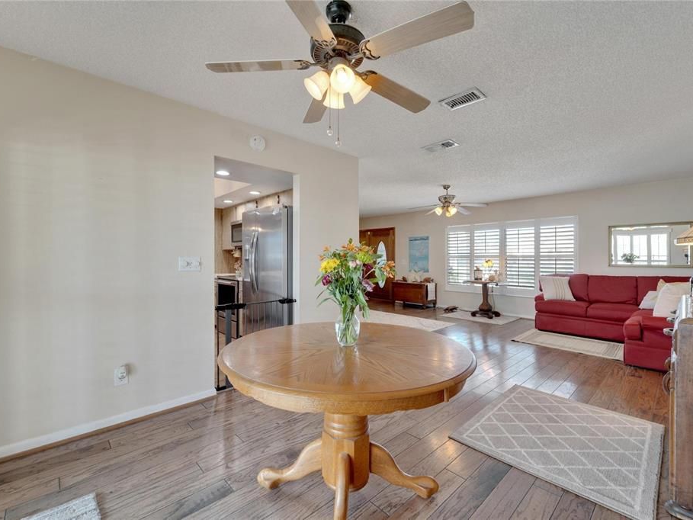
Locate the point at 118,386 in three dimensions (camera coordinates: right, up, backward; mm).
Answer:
(-1668, -925, -2366)

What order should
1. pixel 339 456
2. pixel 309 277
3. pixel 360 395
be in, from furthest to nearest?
pixel 309 277
pixel 339 456
pixel 360 395

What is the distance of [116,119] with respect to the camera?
7.79ft

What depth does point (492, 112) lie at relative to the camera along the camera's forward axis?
8.74ft

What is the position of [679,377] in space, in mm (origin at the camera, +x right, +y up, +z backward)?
(1634, -576, -1474)

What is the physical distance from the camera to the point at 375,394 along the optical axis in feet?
3.29

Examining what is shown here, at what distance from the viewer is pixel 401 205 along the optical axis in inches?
288

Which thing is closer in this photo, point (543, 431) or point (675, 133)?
point (543, 431)

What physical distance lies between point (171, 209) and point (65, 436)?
1709mm

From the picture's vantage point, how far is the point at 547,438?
2.07 metres

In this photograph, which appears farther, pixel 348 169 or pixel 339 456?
pixel 348 169

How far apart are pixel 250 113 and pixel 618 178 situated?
532 cm

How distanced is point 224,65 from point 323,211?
6.99 ft

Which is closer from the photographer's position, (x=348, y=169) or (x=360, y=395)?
(x=360, y=395)

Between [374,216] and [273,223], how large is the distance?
18.8 feet

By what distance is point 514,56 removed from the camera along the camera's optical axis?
1921mm

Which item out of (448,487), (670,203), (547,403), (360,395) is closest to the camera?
(360,395)

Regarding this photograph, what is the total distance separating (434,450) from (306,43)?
2.64 metres

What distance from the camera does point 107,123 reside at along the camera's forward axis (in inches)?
92.3

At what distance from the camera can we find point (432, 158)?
12.7 feet

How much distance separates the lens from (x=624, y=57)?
188cm

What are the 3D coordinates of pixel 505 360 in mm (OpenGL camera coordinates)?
(1920, -1207, -3711)

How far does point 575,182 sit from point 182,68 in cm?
556
